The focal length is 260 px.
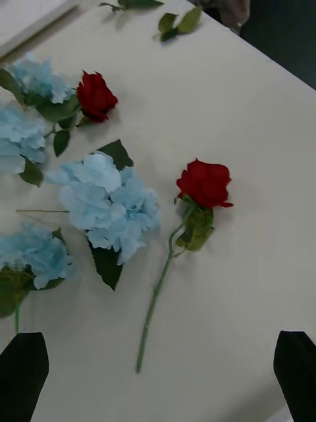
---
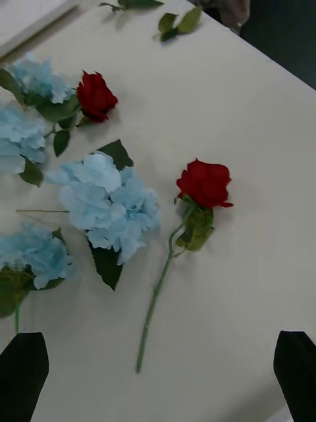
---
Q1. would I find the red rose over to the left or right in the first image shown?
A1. left

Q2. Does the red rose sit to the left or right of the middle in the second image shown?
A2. left

